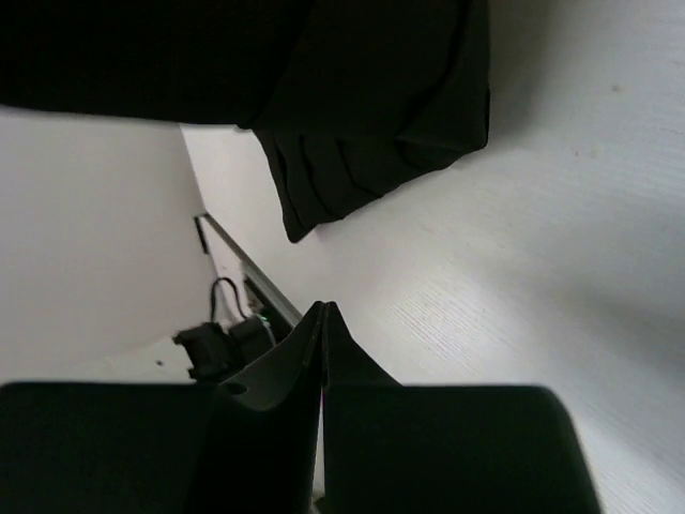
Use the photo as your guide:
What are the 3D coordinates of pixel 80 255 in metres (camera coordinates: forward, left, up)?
(0.736, 0.464, 0.014)

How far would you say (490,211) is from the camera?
0.612 feet

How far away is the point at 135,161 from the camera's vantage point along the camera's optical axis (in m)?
0.710

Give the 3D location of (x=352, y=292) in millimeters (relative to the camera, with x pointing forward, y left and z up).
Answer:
(348, -8, -24)

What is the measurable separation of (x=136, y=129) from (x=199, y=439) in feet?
2.528

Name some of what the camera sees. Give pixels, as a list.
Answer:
- clothing (364, 117)

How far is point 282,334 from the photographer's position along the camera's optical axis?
22.73 inches

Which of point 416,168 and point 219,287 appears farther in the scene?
point 219,287

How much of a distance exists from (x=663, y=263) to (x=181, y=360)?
1.609 ft

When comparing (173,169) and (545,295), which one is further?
(173,169)

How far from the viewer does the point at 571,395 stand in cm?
18.8

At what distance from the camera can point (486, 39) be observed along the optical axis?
0.138 m

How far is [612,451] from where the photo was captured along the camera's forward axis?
0.593 feet

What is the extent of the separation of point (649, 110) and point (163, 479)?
0.149m

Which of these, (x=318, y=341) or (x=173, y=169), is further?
(x=173, y=169)

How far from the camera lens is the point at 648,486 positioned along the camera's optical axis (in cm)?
17.2

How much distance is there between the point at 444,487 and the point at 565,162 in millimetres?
148

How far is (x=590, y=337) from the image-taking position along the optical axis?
0.168 metres
